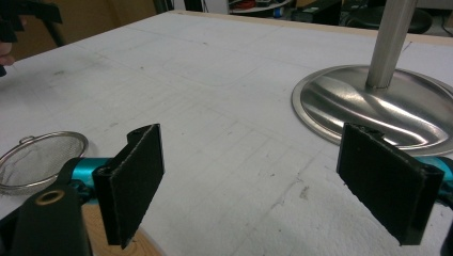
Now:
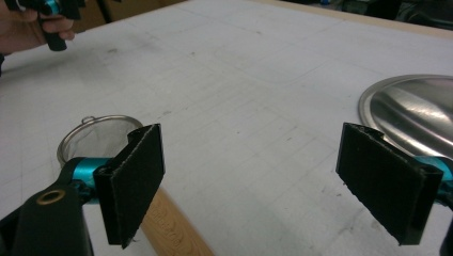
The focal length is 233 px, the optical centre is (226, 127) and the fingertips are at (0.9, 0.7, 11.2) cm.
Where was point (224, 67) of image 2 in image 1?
[172, 77]
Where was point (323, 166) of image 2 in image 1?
[259, 153]
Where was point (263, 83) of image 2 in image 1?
[207, 87]
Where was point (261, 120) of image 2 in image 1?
[204, 119]
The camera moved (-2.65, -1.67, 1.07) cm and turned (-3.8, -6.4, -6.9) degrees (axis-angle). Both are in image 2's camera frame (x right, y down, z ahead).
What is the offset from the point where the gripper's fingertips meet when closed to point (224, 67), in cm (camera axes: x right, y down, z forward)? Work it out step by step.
In image 1: (172, 77)
Lens distortion: small
With the camera's turn undone = (172, 77) rotated by (3.8, 6.4, 6.9) degrees = (205, 57)
Disparity in x = 205 - 224 = -19 px
Pixels from centre = 205 - 226 = -21 px
Depth = (focal length × move right - pixels from centre × move ahead) / disparity = (233 × (-2.65) - (-21) × 1.07) / (-19) = (-617.45 - (-22.47)) / (-19) = -594.98 / (-19) = 31.3 cm
Right of the camera = (x - centre x) × depth / focal length = (224 - 226) × 31.3 / 233 = -0.3 cm
Down from the camera = (y - centre y) × depth / focal length = (67 - 127) × 31.3 / 233 = -8.1 cm
Offset = (right, down, depth) - fingertips = (-0.3, -8.1, 31.3) - (0.9, 0.7, 11.2) = (-1.2, -8.8, 20.1) cm
Between the fingers? no
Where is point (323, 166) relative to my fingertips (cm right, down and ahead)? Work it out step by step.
In image 1: (259, 153)
Lens distortion: small
With the camera's turn undone = (259, 153) rotated by (3.8, 6.4, 6.9) degrees = (283, 143)
Disparity in x = 283 - 323 = -40 px
Pixels from centre = 283 - 226 = 57 px
Depth = (focal length × move right - pixels from centre × move ahead) / disparity = (233 × (-2.65) - 57 × 1.07) / (-40) = (-617.45 - 60.99) / (-40) = -678.44 / (-40) = 17.0 cm
Right of the camera = (x - centre x) × depth / focal length = (323 - 226) × 17.0 / 233 = 7.1 cm
Down from the camera = (y - centre y) × depth / focal length = (166 - 127) × 17.0 / 233 = 2.8 cm
Offset = (right, down, depth) - fingertips = (7.1, 2.8, 17.0) - (0.9, 0.7, 11.2) = (6.2, 2.1, 5.8) cm
Between the fingers? no
